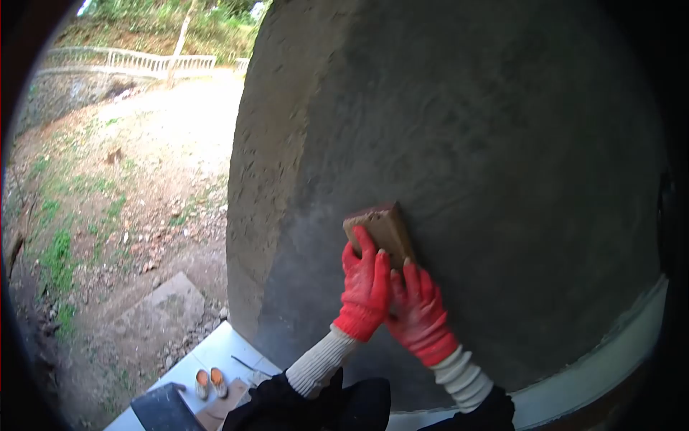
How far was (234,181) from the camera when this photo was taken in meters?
0.53

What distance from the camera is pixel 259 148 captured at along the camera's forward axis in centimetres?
43.3

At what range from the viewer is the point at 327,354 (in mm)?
280

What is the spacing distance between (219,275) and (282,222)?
178.3cm

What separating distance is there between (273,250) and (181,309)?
1537mm

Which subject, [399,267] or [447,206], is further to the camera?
[399,267]

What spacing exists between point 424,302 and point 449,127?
26.3cm

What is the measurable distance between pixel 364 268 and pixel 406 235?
9.0 cm

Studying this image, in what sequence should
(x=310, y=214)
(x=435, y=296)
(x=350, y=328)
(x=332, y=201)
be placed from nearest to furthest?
(x=350, y=328)
(x=435, y=296)
(x=332, y=201)
(x=310, y=214)

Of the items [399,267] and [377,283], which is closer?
[377,283]

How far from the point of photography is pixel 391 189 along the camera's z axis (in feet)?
1.11

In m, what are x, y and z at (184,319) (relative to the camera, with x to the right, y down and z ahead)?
(-1.263, 0.795, 1.350)

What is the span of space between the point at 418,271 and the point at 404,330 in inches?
3.92

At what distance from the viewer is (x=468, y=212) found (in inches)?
11.69

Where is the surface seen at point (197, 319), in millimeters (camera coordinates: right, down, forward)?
(-1160, 796, 1406)

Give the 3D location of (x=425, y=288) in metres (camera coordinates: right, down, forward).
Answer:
(0.136, 0.104, 0.317)

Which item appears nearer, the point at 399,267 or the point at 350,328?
the point at 350,328

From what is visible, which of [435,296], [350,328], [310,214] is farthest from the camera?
[310,214]

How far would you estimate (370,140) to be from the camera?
12.53 inches

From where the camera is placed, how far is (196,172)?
276.0 cm

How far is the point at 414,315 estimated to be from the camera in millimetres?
310

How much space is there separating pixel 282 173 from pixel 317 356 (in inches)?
13.70

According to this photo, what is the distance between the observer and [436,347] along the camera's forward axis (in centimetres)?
27.9
